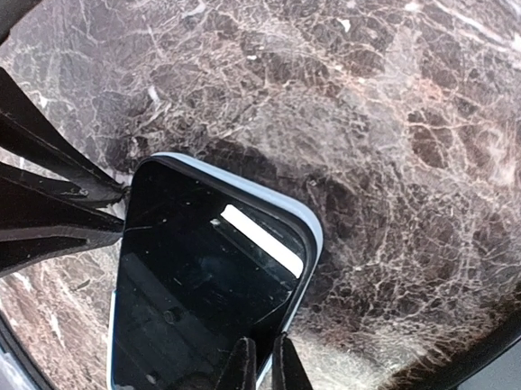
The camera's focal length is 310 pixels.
> How much does the wrist need to advance for the fingertips to be even with the phone at <221, 249>?
Estimated 15 millimeters.
> Left or right of the claw is the phone at <221, 249>?
Left for the phone at <221, 249>.
> In the wrist-mounted camera's frame, is an up or a down shift needed to point at the phone at <221, 249>?
Up in the wrist-cam view.
